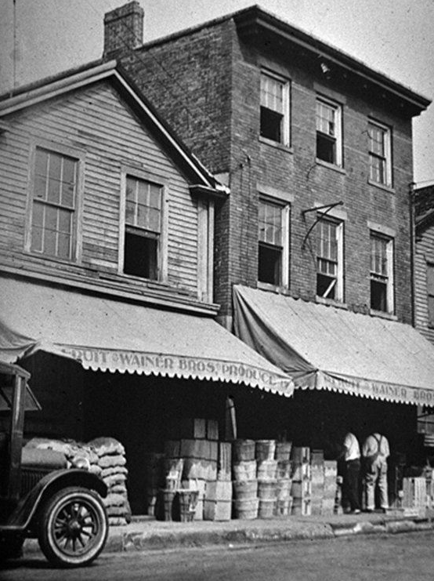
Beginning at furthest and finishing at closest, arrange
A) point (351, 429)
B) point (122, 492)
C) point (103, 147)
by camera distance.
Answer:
point (351, 429) → point (103, 147) → point (122, 492)

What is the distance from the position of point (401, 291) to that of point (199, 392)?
7.69m

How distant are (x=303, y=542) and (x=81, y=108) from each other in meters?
8.33

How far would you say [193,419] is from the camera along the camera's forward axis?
15.7m

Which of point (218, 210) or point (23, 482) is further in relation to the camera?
point (218, 210)

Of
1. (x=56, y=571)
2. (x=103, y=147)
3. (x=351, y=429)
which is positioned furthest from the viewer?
(x=351, y=429)

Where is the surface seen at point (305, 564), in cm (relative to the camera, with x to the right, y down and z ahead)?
(101, 314, 1056)

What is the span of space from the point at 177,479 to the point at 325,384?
334 cm

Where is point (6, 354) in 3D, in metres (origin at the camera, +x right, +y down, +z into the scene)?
(-2.81, 0.85, 12.34)

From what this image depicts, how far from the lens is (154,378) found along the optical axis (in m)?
16.7

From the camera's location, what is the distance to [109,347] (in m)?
13.5

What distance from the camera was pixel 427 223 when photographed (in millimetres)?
24538

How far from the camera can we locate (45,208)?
1553cm

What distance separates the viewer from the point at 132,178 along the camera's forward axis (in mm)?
17311

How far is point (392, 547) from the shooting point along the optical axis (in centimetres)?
1309

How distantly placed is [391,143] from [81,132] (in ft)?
32.3

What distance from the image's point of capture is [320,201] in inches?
819

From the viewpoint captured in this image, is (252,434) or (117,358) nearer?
(117,358)

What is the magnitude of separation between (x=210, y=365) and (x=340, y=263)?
714 cm

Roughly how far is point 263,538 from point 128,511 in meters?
2.05

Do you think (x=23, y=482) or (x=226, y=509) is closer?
(x=23, y=482)

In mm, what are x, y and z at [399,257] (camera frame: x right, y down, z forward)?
(4576, -827, 23162)

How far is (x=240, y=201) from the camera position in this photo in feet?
61.9
